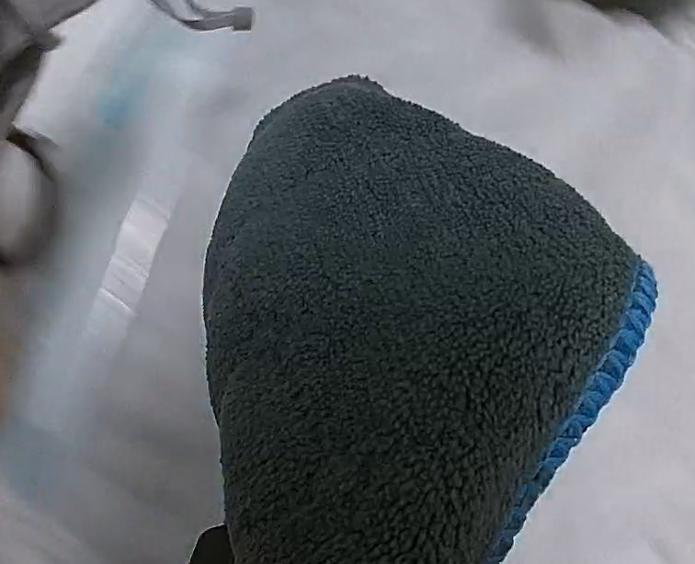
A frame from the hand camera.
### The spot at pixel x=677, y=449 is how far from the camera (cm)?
13.8 centimetres

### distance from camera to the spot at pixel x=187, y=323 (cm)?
16.0 centimetres

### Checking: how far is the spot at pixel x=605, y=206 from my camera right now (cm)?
15.6 centimetres

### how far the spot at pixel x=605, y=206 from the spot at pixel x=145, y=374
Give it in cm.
14.2 centimetres

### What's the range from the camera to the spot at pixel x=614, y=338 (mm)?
64 millimetres

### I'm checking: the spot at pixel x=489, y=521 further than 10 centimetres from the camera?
No

